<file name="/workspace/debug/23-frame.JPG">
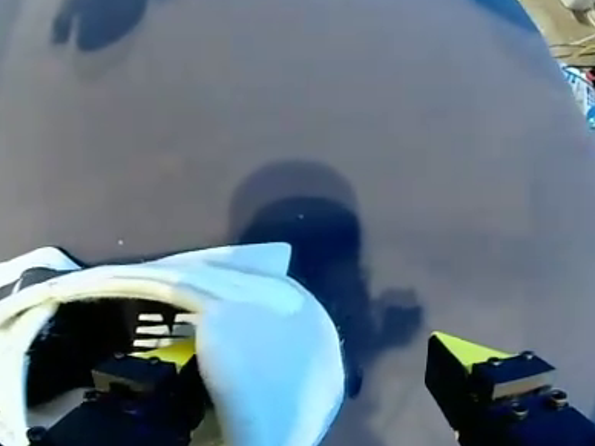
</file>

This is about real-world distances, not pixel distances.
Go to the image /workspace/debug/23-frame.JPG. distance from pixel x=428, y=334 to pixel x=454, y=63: 18.0 centimetres
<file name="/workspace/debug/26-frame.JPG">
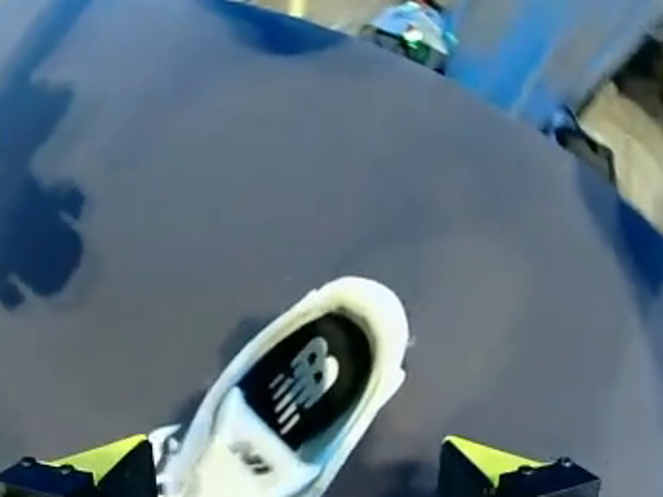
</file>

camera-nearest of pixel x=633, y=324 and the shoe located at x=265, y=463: the shoe located at x=265, y=463
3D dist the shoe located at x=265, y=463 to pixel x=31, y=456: 24.3 centimetres
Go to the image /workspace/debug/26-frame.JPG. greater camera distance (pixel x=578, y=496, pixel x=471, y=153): pixel x=471, y=153
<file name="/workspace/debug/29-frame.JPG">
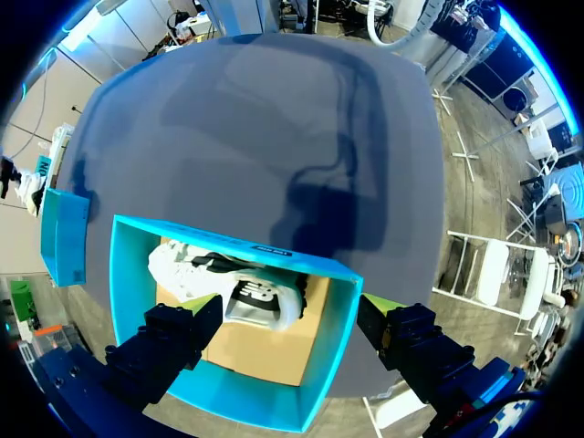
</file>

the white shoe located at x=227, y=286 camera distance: 23.3 centimetres
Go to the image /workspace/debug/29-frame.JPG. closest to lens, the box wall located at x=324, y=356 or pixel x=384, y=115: the box wall located at x=324, y=356
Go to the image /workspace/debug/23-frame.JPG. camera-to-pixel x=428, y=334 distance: 16.7 centimetres
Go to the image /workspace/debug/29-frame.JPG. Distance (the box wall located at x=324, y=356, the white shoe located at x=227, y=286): 17.1 centimetres
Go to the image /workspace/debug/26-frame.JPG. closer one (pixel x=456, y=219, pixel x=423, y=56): pixel x=456, y=219
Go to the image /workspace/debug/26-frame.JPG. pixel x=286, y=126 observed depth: 35.0 centimetres
